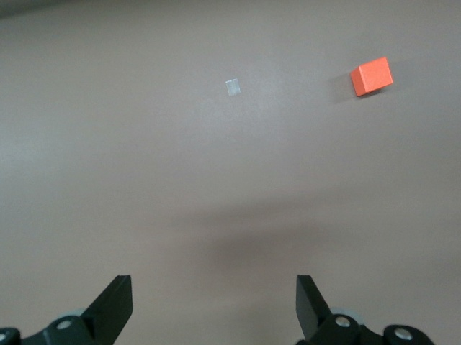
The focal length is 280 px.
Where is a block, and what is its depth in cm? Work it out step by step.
Position in the image: (372, 75)
Edges: (366, 62), (376, 89)
Apparent size = sqrt((376 - 366)^2 + (89 - 62)^2) = 29 px
Physical size: about 5.1 cm
Depth = focal length * physical size / apparent size = 280 * 5.1 / 29 = 49.2 cm
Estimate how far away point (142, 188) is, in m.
0.600
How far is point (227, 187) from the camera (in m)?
0.584
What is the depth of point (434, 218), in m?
0.556
